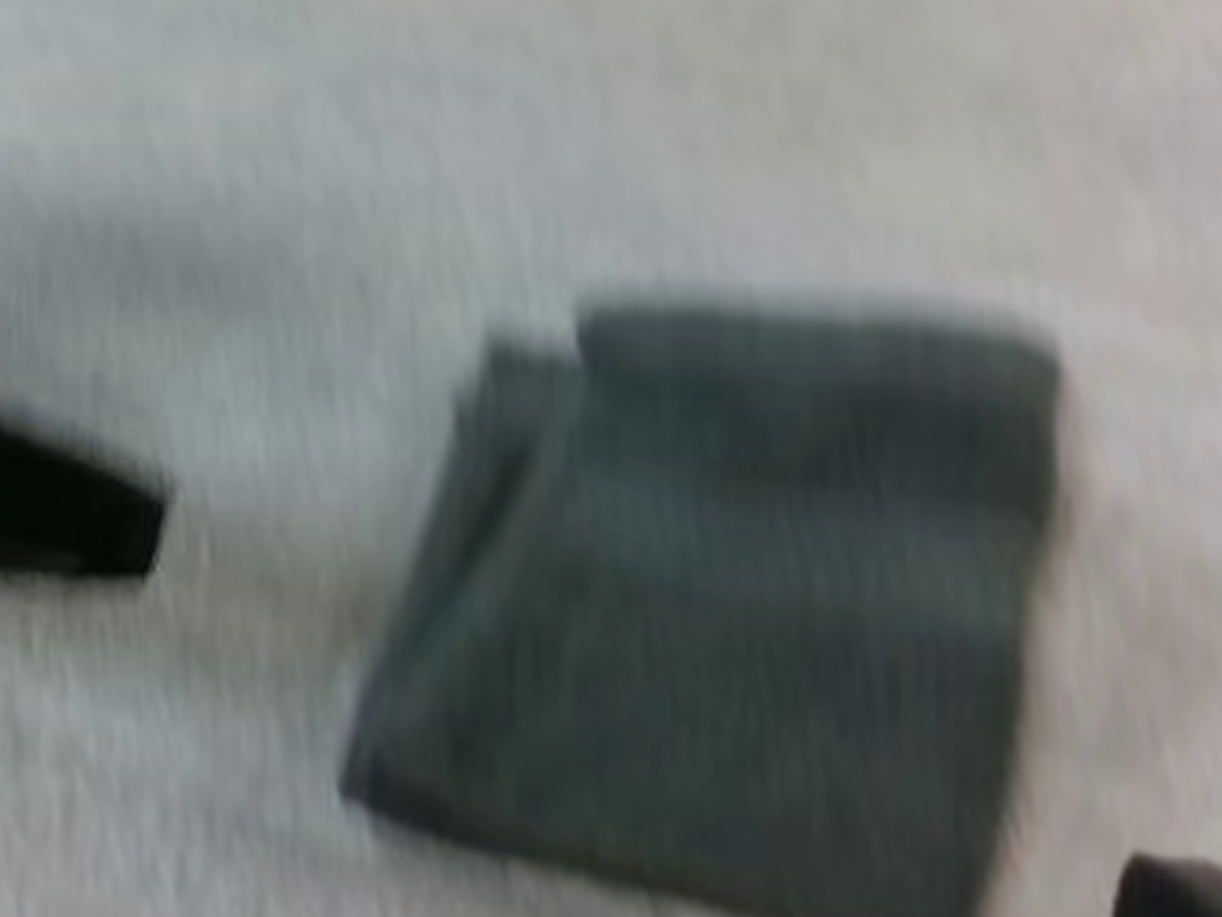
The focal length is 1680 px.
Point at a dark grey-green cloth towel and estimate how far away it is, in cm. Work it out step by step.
Location: (705, 646)
Edges: (437, 513), (1020, 658)
Apparent size = √((1020 − 437)² + (658 − 513)²) = 601 px
True size ≈ 15.1 cm
Depth = focal length × true size / apparent size = 1680 × 15.1 / 601 = 42.2 cm
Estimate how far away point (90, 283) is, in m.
0.51
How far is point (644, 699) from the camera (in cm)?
42.1
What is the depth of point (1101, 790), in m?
0.39
